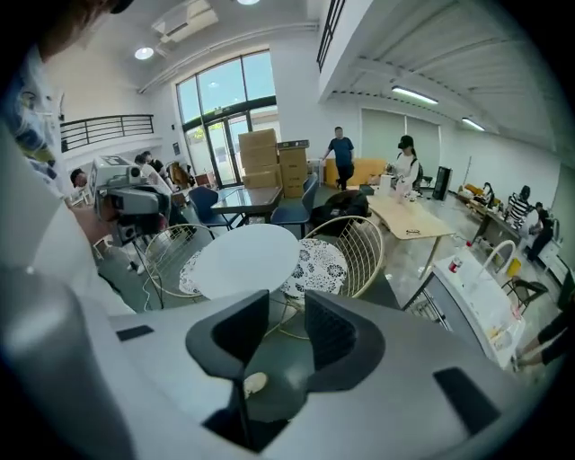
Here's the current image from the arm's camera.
Query: Distance from camera to pixel [287, 154]: does it exceed 4 m?
Result: nope
Query: Point to any table.
Result: [248, 260]
